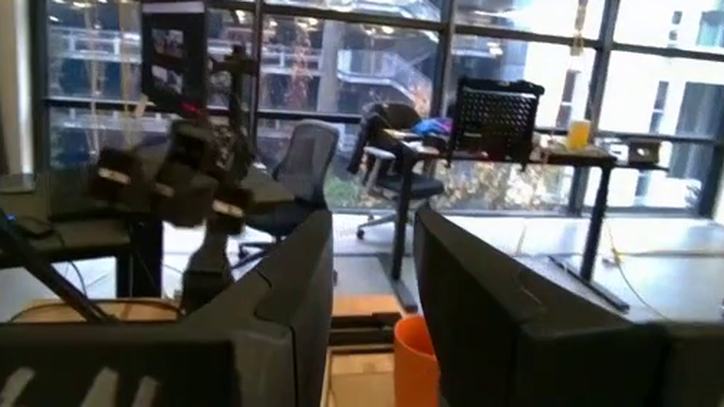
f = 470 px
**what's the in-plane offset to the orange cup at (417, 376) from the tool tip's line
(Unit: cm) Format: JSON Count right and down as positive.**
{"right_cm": 7.3, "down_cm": 32.5}

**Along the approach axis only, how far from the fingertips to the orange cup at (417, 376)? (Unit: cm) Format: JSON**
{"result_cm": 26.5}

